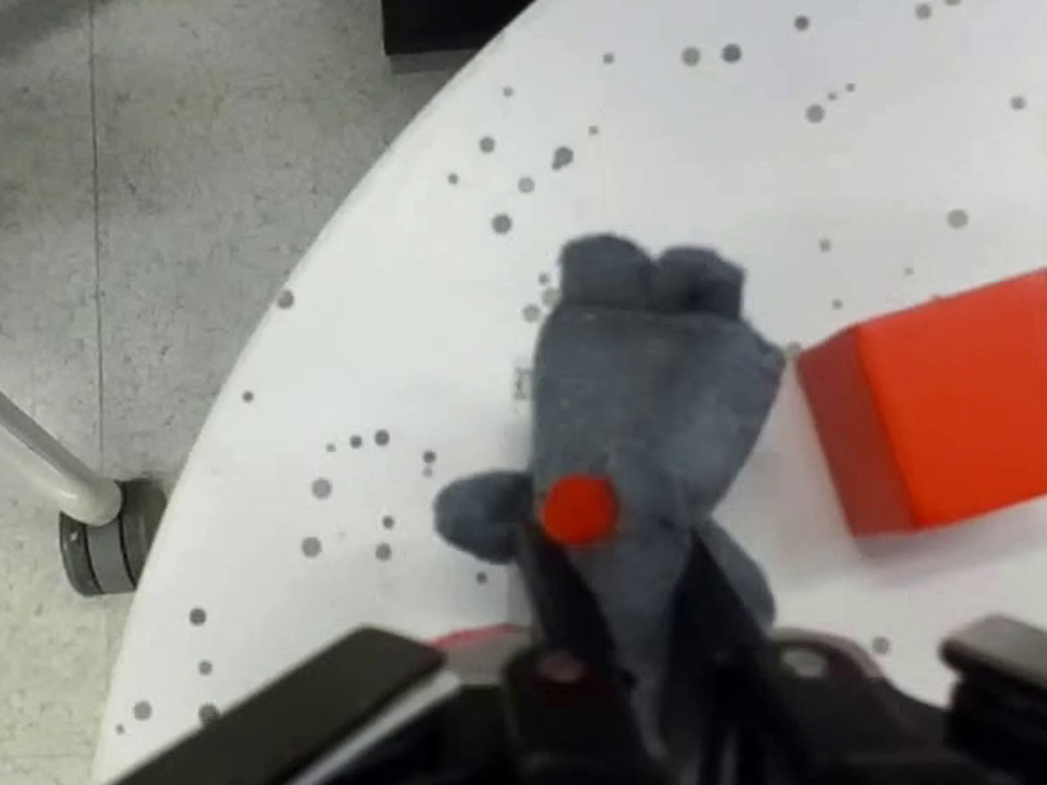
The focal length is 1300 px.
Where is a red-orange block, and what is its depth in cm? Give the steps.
Position in the image: (978, 403)
Endpoints: (924, 304), (987, 514)
Apparent size = √((987 − 924)² + (514 − 304)²) = 219 px
Real size ≈ 2.9 cm
Distance from the camera = focal length × real size / apparent size = 1300 × 2.9 / 219 = 17.2 cm
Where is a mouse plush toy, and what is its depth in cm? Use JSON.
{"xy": [643, 381], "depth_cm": 16.2}
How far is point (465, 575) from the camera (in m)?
0.201
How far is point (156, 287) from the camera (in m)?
0.773
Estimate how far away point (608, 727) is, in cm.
11.6
